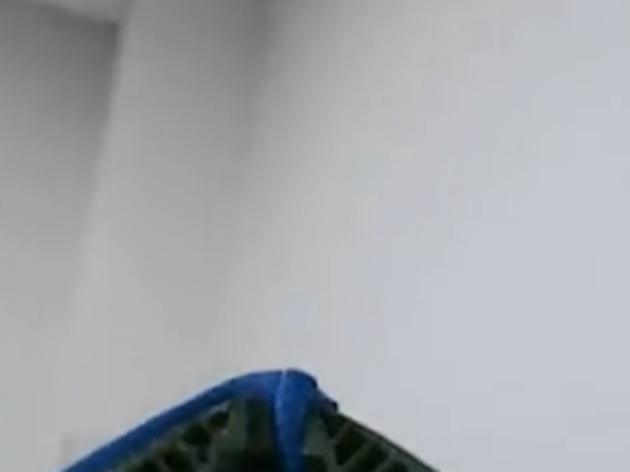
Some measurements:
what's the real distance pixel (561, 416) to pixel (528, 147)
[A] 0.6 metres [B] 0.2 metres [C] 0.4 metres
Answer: B
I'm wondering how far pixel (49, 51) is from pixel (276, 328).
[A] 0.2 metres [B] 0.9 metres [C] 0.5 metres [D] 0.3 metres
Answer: B
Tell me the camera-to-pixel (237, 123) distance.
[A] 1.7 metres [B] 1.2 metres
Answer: A
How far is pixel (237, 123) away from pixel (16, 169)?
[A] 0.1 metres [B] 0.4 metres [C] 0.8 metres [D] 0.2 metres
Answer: B
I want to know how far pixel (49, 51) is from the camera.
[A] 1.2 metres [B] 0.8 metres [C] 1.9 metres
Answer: C
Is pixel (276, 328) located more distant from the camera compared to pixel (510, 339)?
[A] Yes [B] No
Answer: A
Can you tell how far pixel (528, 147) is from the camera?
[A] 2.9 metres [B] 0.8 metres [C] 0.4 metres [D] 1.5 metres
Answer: B
